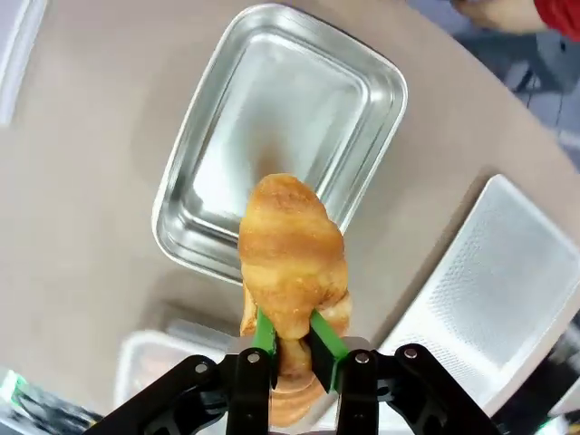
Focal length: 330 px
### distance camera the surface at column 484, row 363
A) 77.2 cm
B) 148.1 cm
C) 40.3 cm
C)

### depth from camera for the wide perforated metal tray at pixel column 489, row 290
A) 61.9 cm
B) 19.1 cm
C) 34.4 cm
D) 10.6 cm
C)

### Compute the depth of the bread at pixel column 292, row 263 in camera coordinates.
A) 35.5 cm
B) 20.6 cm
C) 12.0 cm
C)

